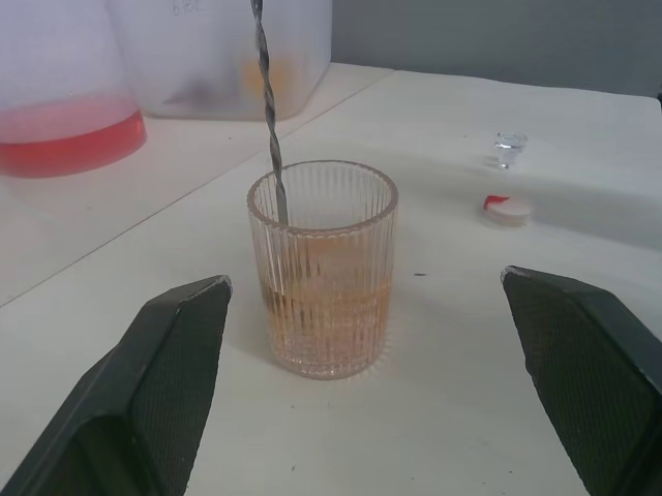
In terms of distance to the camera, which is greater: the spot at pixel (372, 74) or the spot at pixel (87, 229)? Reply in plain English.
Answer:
The spot at pixel (372, 74) is the farther one.
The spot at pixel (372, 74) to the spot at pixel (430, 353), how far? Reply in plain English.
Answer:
Somewhere around 23.1 in.
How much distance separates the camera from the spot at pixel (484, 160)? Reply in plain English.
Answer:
16.3 in from the camera.
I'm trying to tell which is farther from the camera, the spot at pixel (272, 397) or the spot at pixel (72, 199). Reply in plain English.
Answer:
Looks like the spot at pixel (72, 199).
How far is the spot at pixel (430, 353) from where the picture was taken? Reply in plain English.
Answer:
Depth: 9.0 in.
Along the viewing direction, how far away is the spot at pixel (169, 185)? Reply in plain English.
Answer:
Its depth is about 15.7 in.
